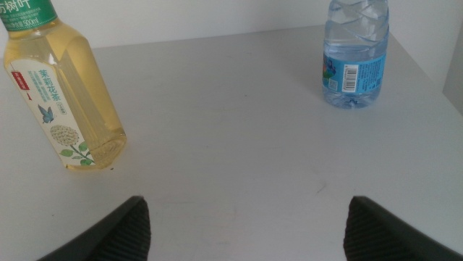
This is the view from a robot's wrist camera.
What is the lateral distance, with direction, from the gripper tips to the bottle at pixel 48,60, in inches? Left 6.2 in.
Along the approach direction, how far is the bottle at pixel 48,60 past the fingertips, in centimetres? Around 17.1 cm.
